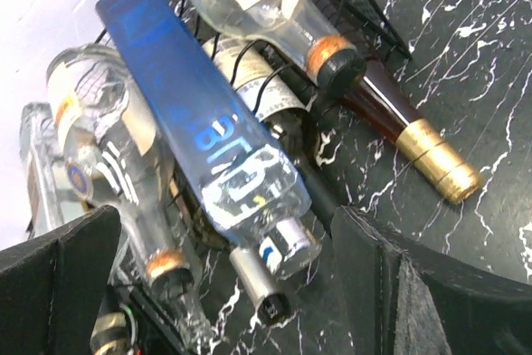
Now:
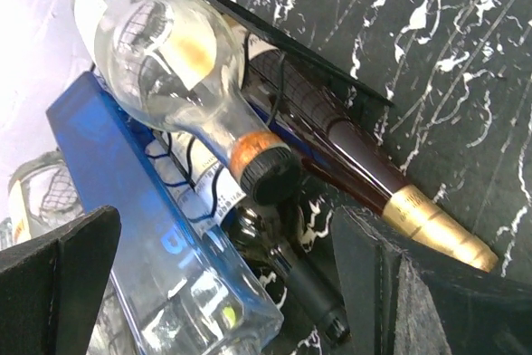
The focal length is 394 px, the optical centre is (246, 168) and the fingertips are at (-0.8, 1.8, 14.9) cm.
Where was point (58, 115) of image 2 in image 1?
[110, 9]
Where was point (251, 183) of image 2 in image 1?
[328, 73]
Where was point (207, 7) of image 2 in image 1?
out of view
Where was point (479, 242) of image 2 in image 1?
[470, 167]
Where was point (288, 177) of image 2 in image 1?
[355, 76]
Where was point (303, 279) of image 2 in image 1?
[317, 186]
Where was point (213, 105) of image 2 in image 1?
[292, 11]
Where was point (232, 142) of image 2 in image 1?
[310, 42]
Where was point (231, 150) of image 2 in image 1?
[309, 48]
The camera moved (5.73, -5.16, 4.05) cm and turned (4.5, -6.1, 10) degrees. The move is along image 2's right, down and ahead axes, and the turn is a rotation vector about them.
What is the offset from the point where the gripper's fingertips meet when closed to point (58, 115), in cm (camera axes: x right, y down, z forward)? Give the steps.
Same point in image 1: (110, 9)
Lens distortion: small
Without the rotation = (110, 9) rotated by (-4.5, 6.1, -10) degrees = (137, 69)
Disparity in x = 137 - 58 = 79 px
Pixels from centre = 137 - 246 = -109 px
Depth = (focal length · move right - pixels from centre · move ahead) / disparity = (394 · 5.73 - (-109) · 4.05) / 79 = (2257.62 - (-441.45)) / 79 = 2699.07 / 79 = 34.2 cm
Right of the camera ≈ -16.5 cm
Down from the camera ≈ -4.7 cm
Offset = (right, down, depth) - fingertips = (-16.5, -4.7, 34.2) - (-0.8, 1.8, 14.9) = (-15.7, -6.5, 19.3) cm
If I closed now, would that point be between the fingertips? no
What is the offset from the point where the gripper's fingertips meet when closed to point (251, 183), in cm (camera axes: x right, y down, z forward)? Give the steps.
Same point in image 1: (328, 73)
Lens distortion: small
Without the rotation = (328, 73) rotated by (-4.5, 6.1, -10) degrees = (355, 87)
Disparity in x = 355 - 251 = 104 px
Pixels from centre = 355 - 246 = 109 px
Depth = (focal length · move right - pixels from centre · move ahead) / disparity = (394 · 5.73 - 109 · 4.05) / 104 = (2257.62 - 441.45) / 104 = 1816.17 / 104 = 17.5 cm
Right of the camera = (x - centre x) · depth / focal length = (251 - 246) · 17.5 / 394 = 0.2 cm
Down from the camera = (y - centre y) · depth / focal length = (183 - 168) · 17.5 / 394 = 0.7 cm
Offset = (right, down, depth) - fingertips = (0.2, 0.7, 17.5) - (-0.8, 1.8, 14.9) = (1.0, -1.1, 2.6) cm
If I closed now, would that point be between the fingertips? no
